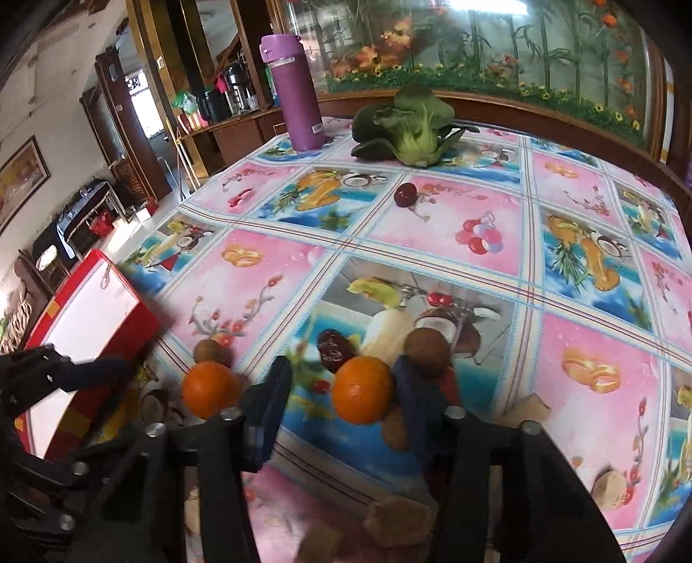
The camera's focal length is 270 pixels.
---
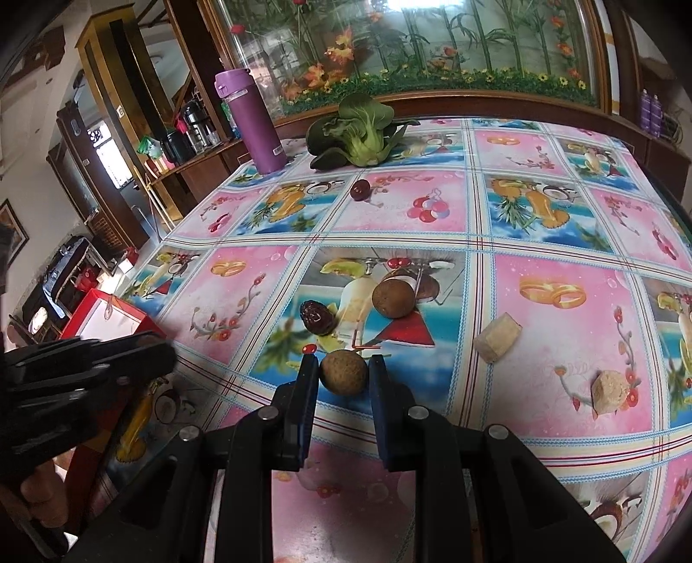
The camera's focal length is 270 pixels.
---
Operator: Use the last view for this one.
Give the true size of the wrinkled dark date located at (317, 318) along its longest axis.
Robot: around 2.6 centimeters
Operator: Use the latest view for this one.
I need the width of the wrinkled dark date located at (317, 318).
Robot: It measures about 1.9 centimeters.
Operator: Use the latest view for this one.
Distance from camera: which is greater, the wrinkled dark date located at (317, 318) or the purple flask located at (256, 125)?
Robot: Probably the purple flask.
